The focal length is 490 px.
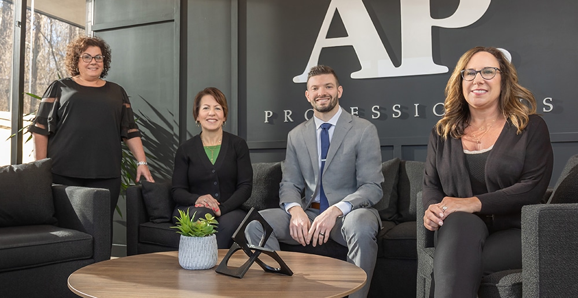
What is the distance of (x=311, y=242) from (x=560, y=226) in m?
1.38

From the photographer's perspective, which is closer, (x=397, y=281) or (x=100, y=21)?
(x=397, y=281)

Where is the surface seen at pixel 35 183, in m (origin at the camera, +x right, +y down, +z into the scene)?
(-1.48, 0.20, 2.84)

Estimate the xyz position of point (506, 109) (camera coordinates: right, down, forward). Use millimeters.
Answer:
(934, -169, 2092)

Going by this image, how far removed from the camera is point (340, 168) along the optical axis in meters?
2.77

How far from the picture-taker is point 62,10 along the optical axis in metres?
4.45

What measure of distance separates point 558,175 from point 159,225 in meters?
2.61

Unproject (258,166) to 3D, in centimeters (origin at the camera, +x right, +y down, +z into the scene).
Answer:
(-22, 12, 346)

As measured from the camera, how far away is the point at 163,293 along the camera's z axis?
145cm

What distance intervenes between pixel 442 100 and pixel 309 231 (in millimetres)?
1597

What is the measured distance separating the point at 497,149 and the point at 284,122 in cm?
212

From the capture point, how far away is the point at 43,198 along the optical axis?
9.32 feet

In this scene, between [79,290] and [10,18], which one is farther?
[10,18]

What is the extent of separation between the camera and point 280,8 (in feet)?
13.0

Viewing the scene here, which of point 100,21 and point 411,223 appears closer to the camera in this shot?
point 411,223

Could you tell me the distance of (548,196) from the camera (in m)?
2.41

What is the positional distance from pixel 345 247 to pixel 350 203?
9.1 inches

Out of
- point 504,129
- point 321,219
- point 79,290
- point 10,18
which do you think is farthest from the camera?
point 10,18

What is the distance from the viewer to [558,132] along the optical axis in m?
3.25

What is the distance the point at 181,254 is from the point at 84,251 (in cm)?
104

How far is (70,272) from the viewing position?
2.52 meters

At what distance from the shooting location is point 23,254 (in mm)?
2336

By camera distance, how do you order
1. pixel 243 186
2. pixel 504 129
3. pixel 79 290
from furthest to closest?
pixel 243 186, pixel 504 129, pixel 79 290
